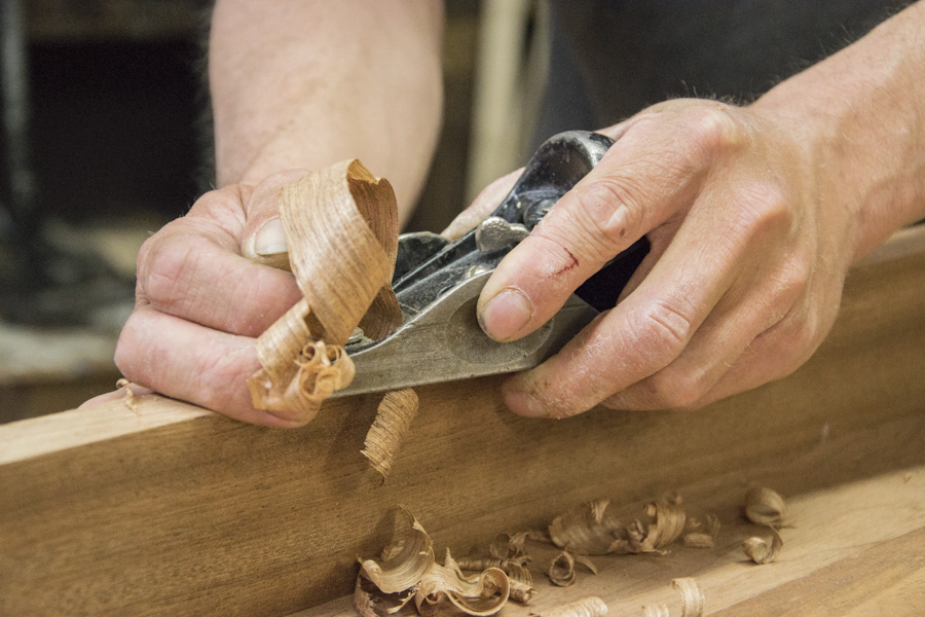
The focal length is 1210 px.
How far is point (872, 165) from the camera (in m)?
0.491
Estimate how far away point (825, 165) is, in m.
0.475
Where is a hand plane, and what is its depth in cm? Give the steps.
Pixel: (465, 276)
Endpoints: (338, 393), (609, 146)
Size in the image = sqrt((609 - 338)^2 + (393 - 146)^2) = 367 px
Physical size ≈ 13.1 cm
Depth = focal length * physical size / size in the image = 1210 * 13.1 / 367 = 43.2 cm
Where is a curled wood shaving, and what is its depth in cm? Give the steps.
Pixel: (330, 286)
Endpoints: (295, 409), (361, 165)
Size in the image = sqrt((361 - 295)^2 + (409 - 165)^2) = 253 px
Physical size ≈ 7.7 cm
Depth = focal length * physical size / size in the image = 1210 * 7.7 / 253 = 36.8 cm
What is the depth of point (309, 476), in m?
0.399
